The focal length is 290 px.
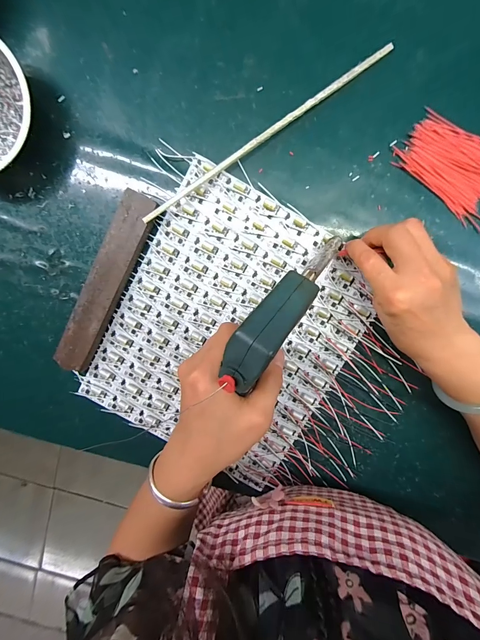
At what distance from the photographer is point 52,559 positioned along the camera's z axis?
4.073 ft

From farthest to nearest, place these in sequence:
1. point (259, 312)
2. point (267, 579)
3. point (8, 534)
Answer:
1. point (8, 534)
2. point (267, 579)
3. point (259, 312)

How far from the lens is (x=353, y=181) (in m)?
0.29

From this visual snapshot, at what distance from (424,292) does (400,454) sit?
0.21m

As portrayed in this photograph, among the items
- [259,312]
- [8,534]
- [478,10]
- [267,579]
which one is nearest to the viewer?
[259,312]

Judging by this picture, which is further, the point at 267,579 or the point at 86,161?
the point at 86,161

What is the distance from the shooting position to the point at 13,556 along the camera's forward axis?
1.23 m

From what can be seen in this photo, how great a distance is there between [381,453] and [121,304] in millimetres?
339

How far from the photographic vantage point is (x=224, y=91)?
0.933ft

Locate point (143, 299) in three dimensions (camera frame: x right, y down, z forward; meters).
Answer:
(-0.105, -0.023, 0.320)

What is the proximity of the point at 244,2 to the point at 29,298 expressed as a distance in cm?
36.7

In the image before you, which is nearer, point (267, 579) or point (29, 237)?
point (267, 579)

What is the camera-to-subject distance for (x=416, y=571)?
197 millimetres

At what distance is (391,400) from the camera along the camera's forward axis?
32.3cm

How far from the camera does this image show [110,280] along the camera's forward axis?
0.30m

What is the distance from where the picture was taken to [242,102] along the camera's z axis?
0.28m

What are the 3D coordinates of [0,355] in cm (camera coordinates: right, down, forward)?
(-28.3, 4.2, 34.5)

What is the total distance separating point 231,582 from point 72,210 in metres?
0.36

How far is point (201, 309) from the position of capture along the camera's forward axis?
31.7cm

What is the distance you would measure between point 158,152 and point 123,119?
1.97 inches

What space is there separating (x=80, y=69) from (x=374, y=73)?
0.28 m

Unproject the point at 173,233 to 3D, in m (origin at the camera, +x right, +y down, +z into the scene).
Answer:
(-0.069, -0.091, 0.306)

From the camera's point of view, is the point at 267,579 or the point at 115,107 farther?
the point at 115,107
